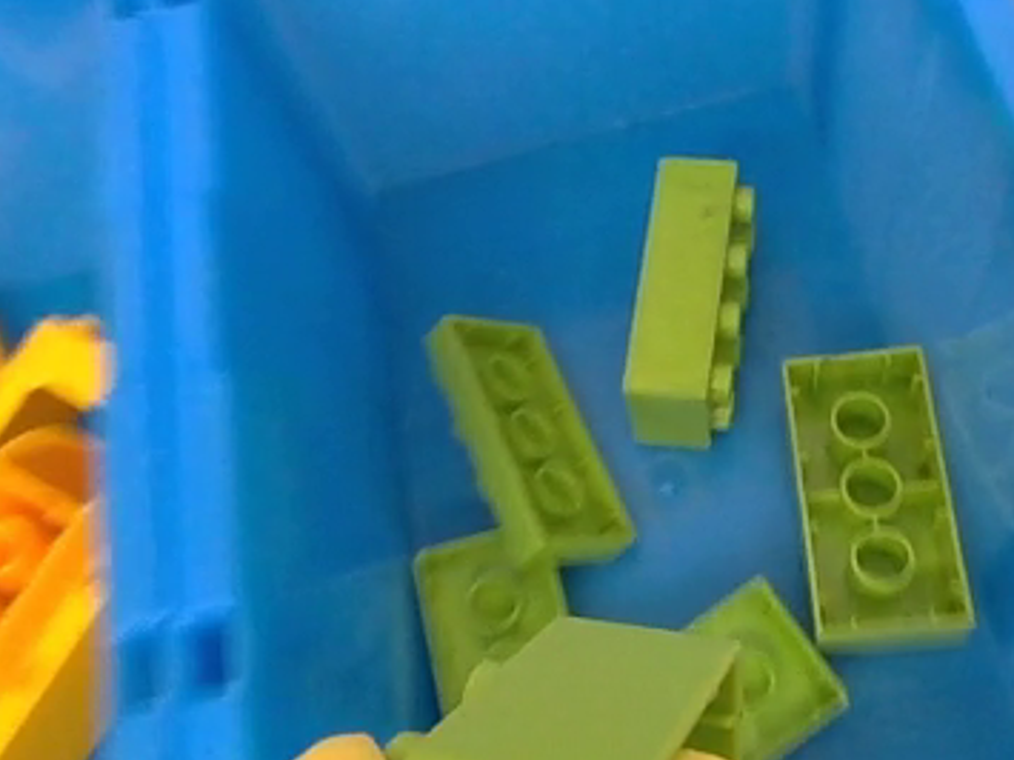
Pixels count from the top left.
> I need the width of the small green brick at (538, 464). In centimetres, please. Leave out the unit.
2.9
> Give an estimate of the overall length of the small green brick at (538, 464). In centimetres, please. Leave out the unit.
6.6
